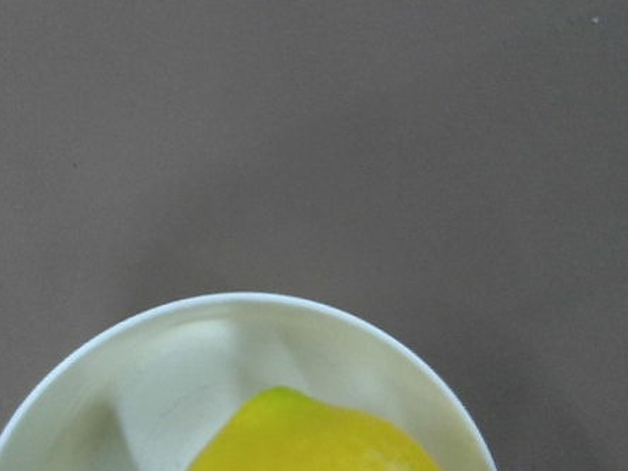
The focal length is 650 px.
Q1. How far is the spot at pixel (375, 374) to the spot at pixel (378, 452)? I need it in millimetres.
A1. 23 mm.

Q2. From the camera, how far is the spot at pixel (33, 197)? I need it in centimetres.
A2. 18.1 cm.

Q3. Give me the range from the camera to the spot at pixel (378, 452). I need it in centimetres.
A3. 16.1 cm.

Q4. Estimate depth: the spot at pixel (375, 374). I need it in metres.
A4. 0.178 m.

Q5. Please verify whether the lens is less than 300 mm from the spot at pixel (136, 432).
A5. Yes.

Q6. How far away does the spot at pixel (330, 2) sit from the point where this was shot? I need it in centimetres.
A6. 18.8 cm.

